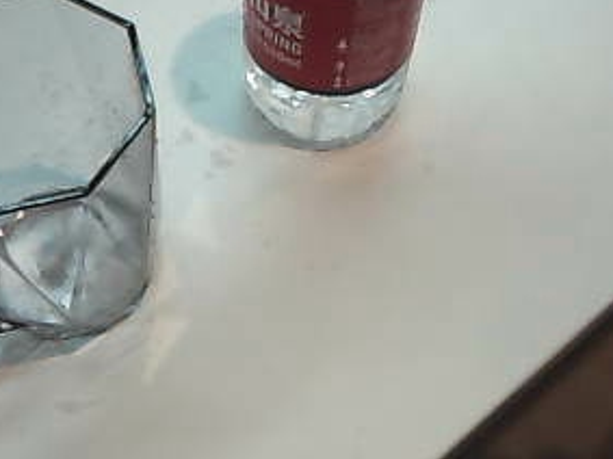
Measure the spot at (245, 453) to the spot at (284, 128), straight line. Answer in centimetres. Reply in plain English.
The 3D distance between the spot at (245, 453) and the spot at (284, 128) comes to 13.0 cm.
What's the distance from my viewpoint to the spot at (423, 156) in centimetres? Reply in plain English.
The spot at (423, 156) is at a depth of 38.8 cm.
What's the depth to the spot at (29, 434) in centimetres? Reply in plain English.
The distance between the lens and the spot at (29, 434) is 32.5 cm.
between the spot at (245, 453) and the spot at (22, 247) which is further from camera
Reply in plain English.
Comparing how far the spot at (245, 453) and the spot at (22, 247) are from the camera, the farther is the spot at (245, 453).
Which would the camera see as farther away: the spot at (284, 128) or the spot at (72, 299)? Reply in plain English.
Given the spot at (284, 128) and the spot at (72, 299), the farther one from the lens is the spot at (284, 128).
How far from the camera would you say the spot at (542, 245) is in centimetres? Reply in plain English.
The distance from the camera to the spot at (542, 245) is 37.1 cm.
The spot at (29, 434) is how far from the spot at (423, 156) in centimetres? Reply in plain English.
The straight-line distance between the spot at (423, 156) and the spot at (29, 434) is 18.0 cm.
